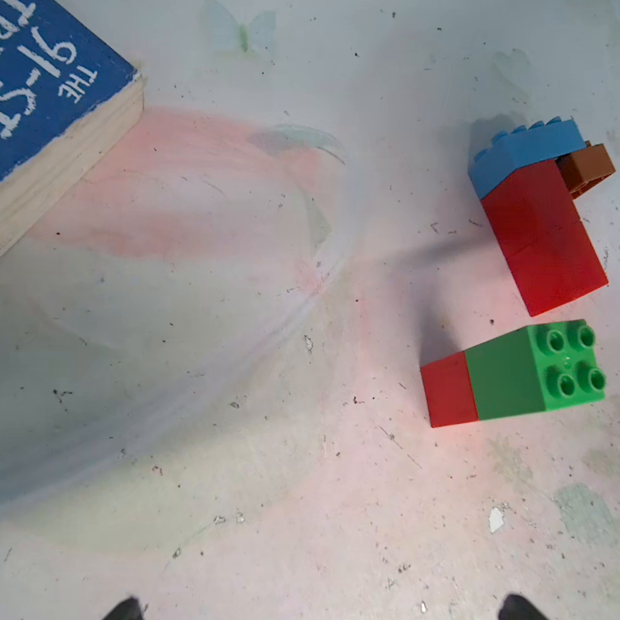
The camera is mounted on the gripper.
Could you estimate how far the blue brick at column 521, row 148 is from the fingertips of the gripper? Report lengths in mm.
It's 254 mm.
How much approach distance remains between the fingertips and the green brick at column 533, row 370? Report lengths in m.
Estimated 0.085 m.
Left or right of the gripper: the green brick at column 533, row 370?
Hmm, right.
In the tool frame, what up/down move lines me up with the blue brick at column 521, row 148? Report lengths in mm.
Move the gripper 77 mm up.
